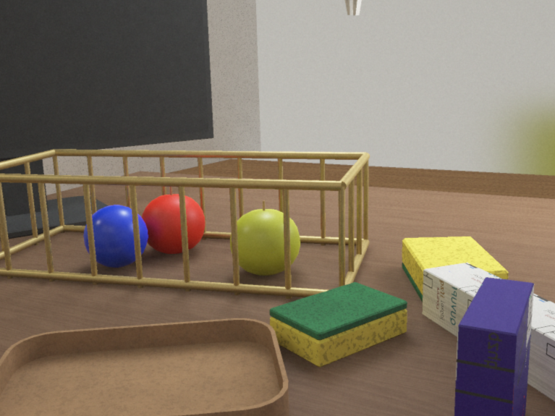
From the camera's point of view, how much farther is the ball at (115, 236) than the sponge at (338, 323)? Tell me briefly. by 189 mm
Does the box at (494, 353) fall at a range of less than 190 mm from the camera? no
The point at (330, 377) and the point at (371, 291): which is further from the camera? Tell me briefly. The point at (371, 291) is further away.
